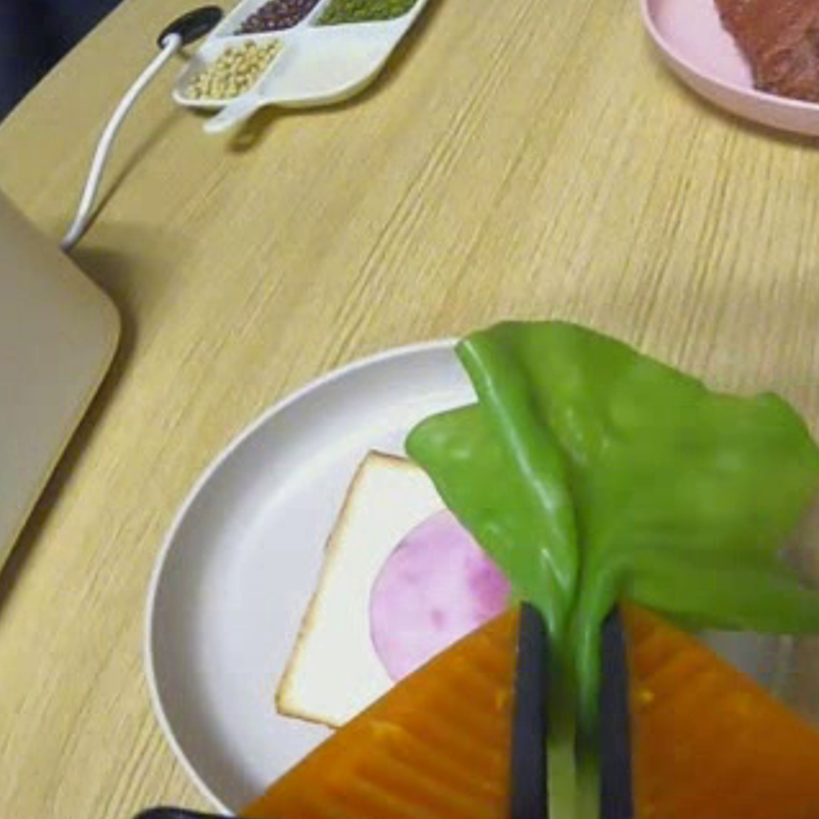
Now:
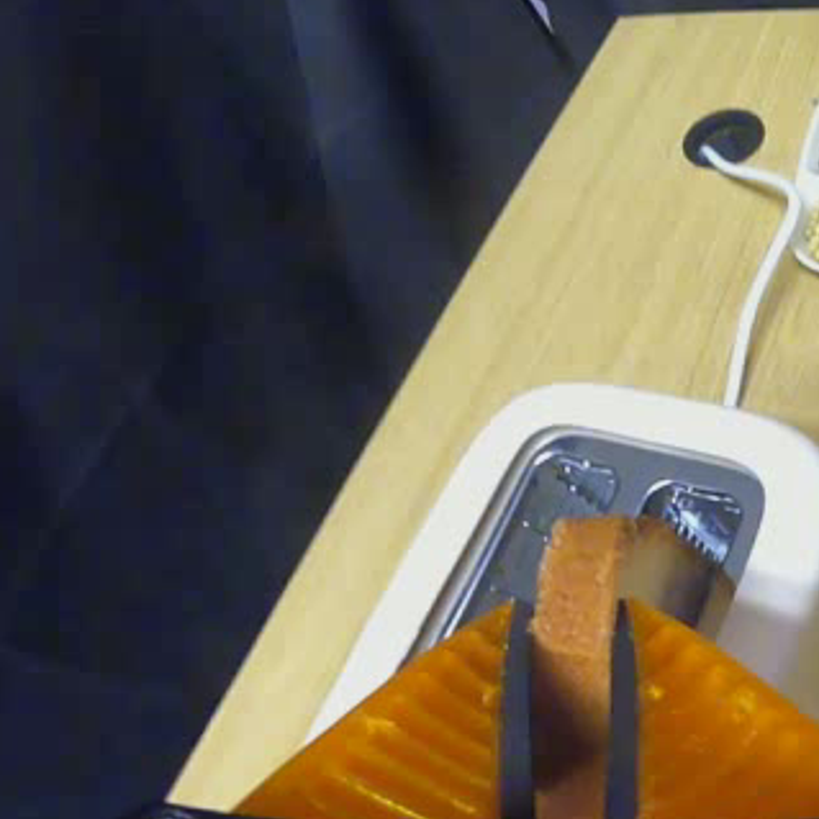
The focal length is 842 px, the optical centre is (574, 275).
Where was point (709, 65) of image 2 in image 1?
out of view
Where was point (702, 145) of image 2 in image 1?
[175, 31]
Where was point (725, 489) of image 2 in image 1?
out of view
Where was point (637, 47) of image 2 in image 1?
out of view
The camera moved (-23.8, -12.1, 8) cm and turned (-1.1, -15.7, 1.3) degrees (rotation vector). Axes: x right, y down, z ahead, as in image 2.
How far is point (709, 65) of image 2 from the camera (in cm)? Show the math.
Match in image 1: out of view, so can't triangulate
Depth ~ 61.9 cm
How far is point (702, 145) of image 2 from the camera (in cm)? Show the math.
Match in image 1: (175, 31)
Lens distortion: too large to triangulate
Depth ~ 56.0 cm
